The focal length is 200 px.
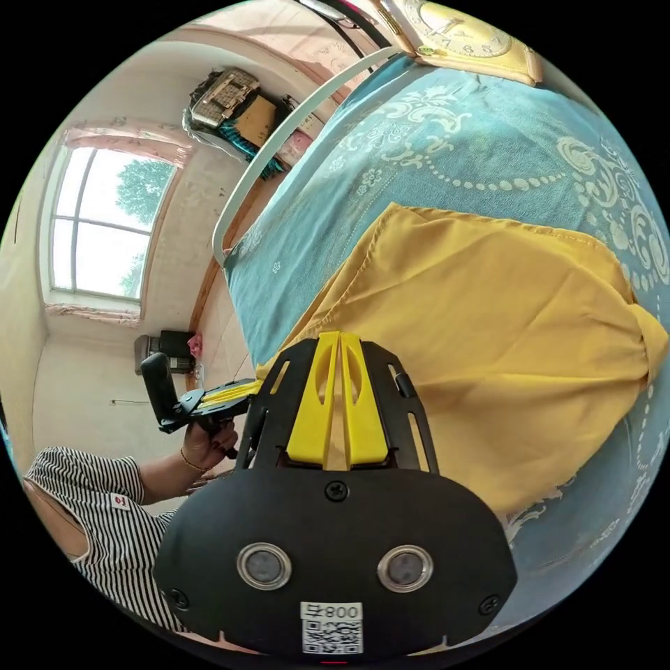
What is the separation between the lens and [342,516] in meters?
0.038

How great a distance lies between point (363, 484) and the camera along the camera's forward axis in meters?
0.046

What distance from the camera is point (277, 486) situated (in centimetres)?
4.4

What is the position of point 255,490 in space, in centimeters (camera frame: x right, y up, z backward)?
(-2.3, -4.2, -4.2)

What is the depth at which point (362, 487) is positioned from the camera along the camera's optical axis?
0.147ft

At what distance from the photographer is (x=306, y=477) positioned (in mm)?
47

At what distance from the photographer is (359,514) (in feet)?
0.126

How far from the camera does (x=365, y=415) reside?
0.238 feet

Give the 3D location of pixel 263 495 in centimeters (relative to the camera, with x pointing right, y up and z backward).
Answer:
(-2.0, -4.3, -4.1)

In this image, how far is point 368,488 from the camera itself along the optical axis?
4.5 cm

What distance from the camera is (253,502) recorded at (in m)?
0.039

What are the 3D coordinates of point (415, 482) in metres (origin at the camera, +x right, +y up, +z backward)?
(0.022, -0.041, -0.045)
